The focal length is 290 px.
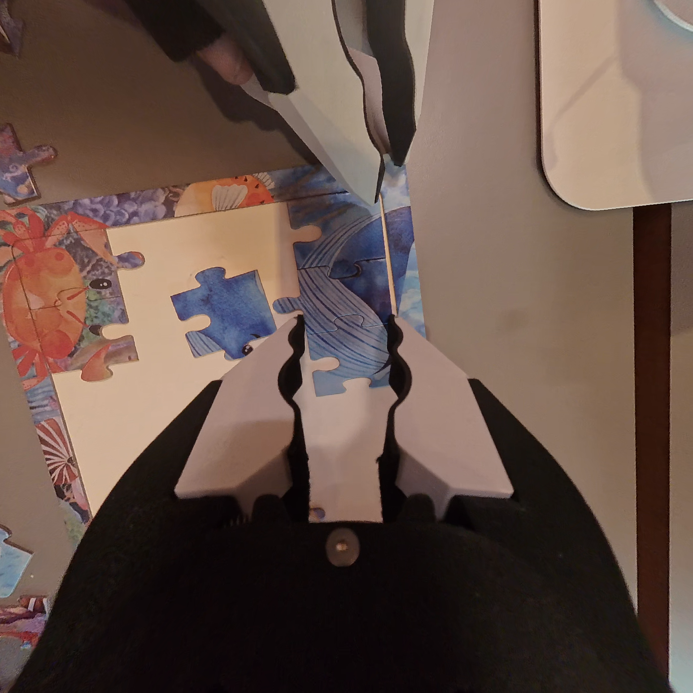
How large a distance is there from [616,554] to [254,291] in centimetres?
26.6

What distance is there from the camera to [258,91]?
11.1cm

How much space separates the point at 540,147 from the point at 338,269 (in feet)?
0.390

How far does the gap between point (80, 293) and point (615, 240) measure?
28.2cm

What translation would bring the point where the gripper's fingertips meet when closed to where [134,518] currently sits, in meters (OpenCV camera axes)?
(-0.042, 0.048, -0.096)

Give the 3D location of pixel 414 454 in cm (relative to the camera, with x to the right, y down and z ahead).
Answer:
(1.6, 2.6, 6.9)

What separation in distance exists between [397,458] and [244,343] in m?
0.113

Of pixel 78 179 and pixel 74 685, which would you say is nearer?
pixel 74 685

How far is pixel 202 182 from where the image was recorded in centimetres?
14.5

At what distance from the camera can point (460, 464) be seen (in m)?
0.067

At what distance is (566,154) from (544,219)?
3.1cm

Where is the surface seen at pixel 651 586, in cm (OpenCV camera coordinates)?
(19.0, 15.0, 18.1)

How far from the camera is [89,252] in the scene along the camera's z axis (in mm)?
148

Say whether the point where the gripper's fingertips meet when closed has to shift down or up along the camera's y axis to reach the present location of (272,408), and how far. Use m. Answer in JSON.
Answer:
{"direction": "down", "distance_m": 0.032}

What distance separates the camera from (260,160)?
0.475ft

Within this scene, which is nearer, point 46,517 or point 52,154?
point 52,154

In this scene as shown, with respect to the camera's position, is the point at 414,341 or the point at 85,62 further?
the point at 85,62

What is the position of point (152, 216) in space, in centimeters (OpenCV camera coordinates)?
(-9.8, -6.6, 14.7)

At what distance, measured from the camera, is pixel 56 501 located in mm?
164

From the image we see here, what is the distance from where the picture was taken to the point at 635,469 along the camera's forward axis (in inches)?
6.73

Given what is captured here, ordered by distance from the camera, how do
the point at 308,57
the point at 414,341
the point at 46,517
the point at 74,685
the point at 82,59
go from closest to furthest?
the point at 74,685
the point at 308,57
the point at 414,341
the point at 82,59
the point at 46,517

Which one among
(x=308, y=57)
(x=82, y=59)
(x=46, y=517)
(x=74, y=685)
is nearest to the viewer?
(x=74, y=685)

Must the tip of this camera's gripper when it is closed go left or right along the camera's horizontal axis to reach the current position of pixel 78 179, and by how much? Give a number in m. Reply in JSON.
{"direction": "left", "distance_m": 0.133}

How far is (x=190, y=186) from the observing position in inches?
5.72

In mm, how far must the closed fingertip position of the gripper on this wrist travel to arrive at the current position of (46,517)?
204

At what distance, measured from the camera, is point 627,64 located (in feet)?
0.459

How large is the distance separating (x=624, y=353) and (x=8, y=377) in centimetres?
33.5
